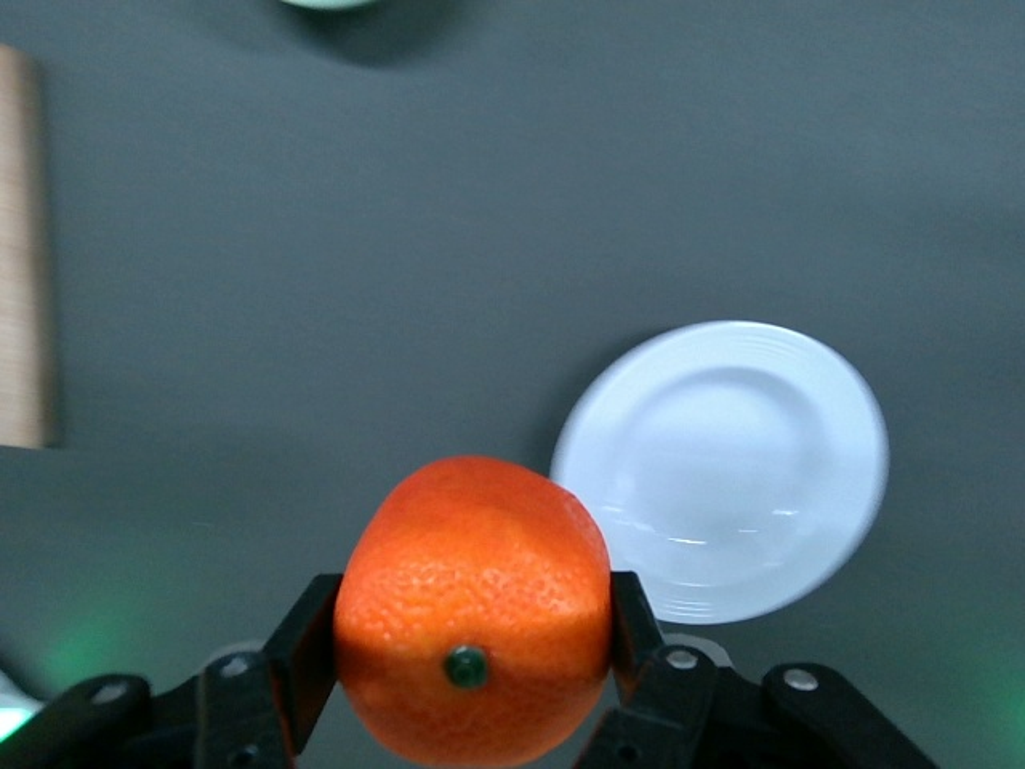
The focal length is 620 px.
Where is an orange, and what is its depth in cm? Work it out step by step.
Pixel: (474, 612)
Edges: (335, 611), (609, 611)
Span in pixels = 609 - 335 = 274 px
True span: about 6.1 cm
Distance = focal length * true span / span in pixels = 620 * 6.1 / 274 = 13.8 cm
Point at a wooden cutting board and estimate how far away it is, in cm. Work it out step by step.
Pixel: (26, 340)
Edges: (28, 58), (28, 446)
Span in pixels = 446 - 58 = 388 px
True span: about 23.5 cm
Distance = focal length * true span / span in pixels = 620 * 23.5 / 388 = 37.6 cm
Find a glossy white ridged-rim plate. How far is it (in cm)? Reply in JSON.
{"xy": [724, 452], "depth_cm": 43.4}
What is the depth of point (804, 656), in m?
0.498
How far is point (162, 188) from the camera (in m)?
0.373
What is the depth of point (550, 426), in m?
0.429
